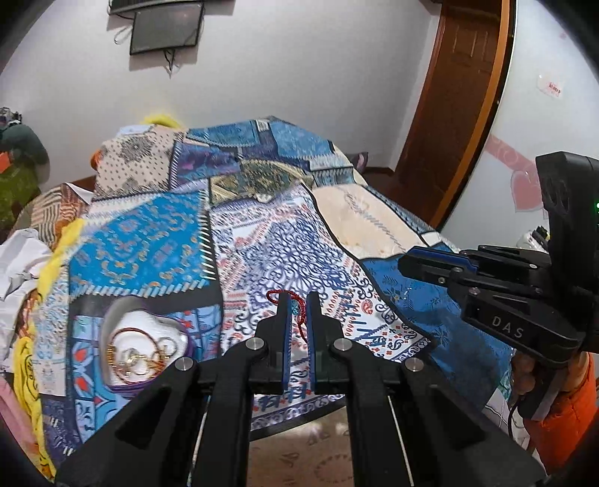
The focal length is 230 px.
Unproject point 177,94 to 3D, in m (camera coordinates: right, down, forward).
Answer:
(-0.726, -0.869, 1.008)

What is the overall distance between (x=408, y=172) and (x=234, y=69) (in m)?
1.731

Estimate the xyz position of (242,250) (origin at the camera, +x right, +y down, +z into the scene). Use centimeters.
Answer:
(-7.4, 1.1, 28.7)

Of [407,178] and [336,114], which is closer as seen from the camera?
[336,114]

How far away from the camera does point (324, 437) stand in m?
0.110

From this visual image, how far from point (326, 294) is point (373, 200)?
0.279 metres

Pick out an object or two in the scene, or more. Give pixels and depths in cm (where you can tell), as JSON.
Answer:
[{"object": "red cord bracelet", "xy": [296, 311]}, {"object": "wooden door", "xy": [461, 112], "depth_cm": 125.5}, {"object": "purple heart-shaped box", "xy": [144, 345], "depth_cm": 15.8}, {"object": "patchwork bedspread", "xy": [262, 232], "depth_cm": 29.6}]

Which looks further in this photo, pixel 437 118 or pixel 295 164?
pixel 437 118

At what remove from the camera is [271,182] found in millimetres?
491

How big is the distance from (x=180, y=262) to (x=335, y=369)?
0.838 ft

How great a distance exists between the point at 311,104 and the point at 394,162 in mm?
1157

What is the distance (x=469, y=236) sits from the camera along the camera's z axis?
100.7 cm

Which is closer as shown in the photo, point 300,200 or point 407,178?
point 300,200

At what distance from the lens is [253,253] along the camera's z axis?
0.894 ft

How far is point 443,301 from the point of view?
0.714ft

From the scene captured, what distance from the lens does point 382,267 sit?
26.6cm

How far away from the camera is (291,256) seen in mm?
244

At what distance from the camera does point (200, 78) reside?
1008 millimetres
